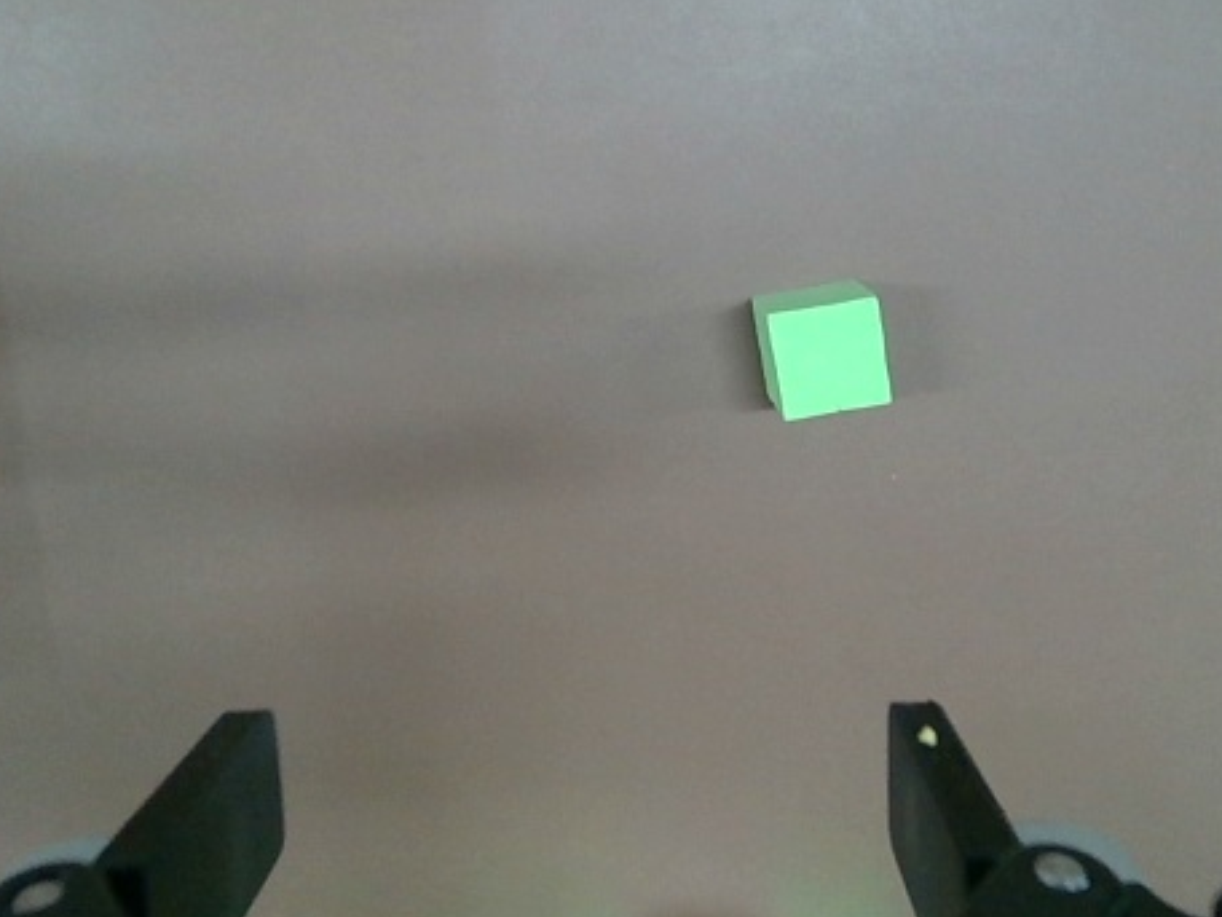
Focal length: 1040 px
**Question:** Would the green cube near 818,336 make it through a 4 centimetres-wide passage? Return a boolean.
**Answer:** false

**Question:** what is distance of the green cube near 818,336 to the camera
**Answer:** 54.7 centimetres

